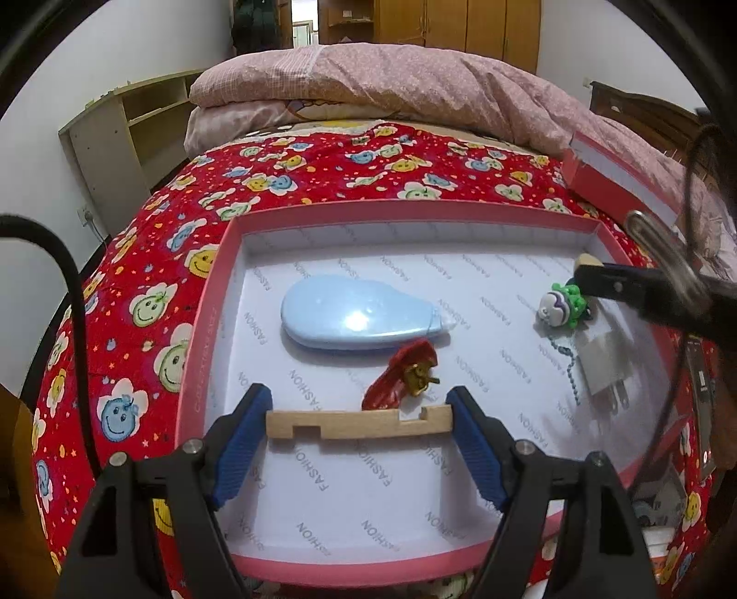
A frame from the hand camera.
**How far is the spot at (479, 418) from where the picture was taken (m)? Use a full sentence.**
The camera sees the spot at (479, 418) at a depth of 0.087 m.

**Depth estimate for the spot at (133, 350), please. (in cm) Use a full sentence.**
From the lens, the spot at (133, 350) is about 12.9 cm away.

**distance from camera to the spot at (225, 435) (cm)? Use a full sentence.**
The z-distance from the camera to the spot at (225, 435) is 7.8 cm.

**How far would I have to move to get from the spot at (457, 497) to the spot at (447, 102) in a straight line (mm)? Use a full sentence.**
The estimated distance from the spot at (447, 102) to the spot at (457, 497) is 657 mm.

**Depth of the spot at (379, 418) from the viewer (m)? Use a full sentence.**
In camera coordinates, the spot at (379, 418) has a depth of 0.104 m.

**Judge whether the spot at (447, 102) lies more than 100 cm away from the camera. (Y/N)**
N

